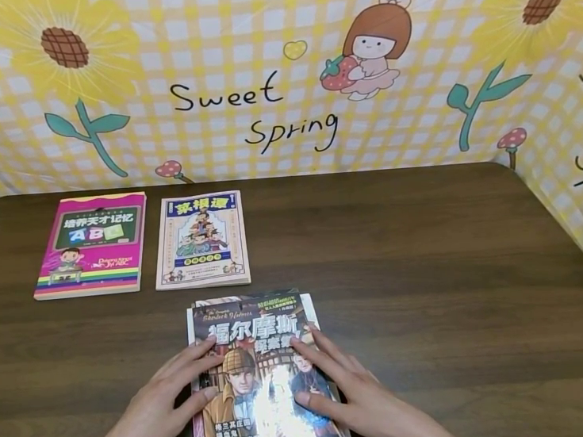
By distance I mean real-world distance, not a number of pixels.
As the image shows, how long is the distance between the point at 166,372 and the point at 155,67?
16.52 inches

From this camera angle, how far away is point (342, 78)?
611mm

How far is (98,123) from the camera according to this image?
22.71 inches

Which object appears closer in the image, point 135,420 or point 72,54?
point 135,420

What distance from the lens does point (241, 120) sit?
0.61 m

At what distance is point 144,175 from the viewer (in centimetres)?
69.7

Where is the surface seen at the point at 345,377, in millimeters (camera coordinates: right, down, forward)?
(58, 193, 425)

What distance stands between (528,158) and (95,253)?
78.5cm

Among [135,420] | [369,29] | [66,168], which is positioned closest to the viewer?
[135,420]

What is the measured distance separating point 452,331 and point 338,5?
489 mm

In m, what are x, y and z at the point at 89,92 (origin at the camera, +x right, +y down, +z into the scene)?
(-0.285, -0.199, 0.525)

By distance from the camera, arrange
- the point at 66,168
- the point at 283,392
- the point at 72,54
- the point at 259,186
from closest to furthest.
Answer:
the point at 283,392 < the point at 72,54 < the point at 66,168 < the point at 259,186

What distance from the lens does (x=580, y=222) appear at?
2.211 ft

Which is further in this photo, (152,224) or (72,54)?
(152,224)

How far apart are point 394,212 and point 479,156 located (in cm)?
23.5

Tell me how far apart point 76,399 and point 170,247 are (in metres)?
0.27

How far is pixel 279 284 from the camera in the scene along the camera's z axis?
0.58 meters

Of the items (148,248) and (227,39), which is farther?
(148,248)

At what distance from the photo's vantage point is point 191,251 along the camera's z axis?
60.4cm

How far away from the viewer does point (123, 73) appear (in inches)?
19.80

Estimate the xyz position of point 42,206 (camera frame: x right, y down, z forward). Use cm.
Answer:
(-46.9, -2.7, 67.4)

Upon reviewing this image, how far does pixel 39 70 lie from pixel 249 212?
39.3 cm

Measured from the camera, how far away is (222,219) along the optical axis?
64.9 centimetres
